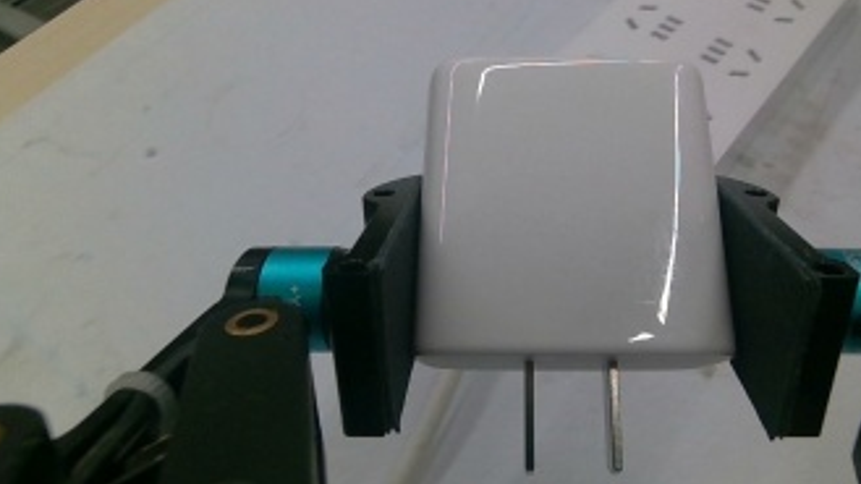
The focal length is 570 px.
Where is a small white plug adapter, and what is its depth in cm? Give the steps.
Pixel: (571, 257)
Endpoints: (422, 214), (718, 214)
Size in pixels = 718 − 422 = 296 px
True size ≈ 5.1 cm
Depth = focal length × true size / size in pixels = 570 × 5.1 / 296 = 9.8 cm
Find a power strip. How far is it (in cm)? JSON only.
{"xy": [731, 9], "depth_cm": 26.3}
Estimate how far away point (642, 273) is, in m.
0.094
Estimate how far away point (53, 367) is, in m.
0.221
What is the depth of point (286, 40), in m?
0.317
